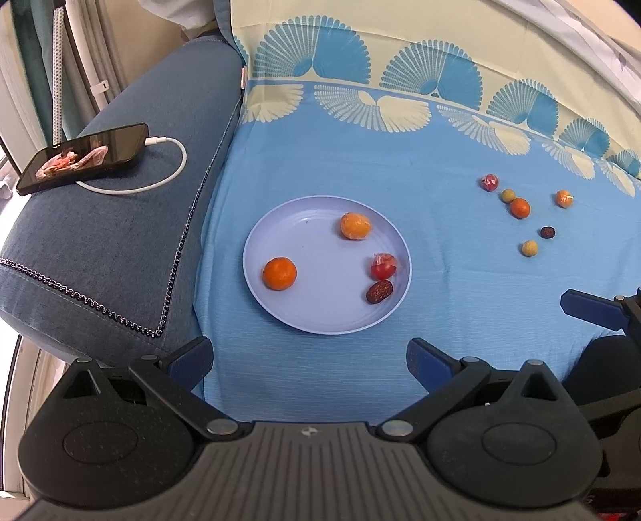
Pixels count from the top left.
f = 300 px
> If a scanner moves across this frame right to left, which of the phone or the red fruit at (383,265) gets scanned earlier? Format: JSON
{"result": "the red fruit"}
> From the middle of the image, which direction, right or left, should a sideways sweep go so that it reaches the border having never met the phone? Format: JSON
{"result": "right"}
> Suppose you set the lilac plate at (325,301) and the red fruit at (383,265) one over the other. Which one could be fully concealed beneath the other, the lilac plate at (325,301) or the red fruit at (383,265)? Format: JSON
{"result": "the red fruit"}
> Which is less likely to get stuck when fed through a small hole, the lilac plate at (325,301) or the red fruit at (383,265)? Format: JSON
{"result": "the red fruit"}
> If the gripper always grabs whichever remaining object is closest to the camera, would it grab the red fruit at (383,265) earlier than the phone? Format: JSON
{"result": "no"}
